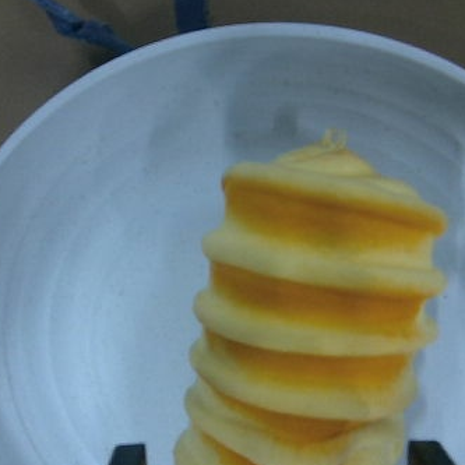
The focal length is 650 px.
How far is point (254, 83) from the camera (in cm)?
17.3
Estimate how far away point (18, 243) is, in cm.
19.1
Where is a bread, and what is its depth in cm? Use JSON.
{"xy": [309, 352], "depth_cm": 15.2}
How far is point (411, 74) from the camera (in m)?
0.163
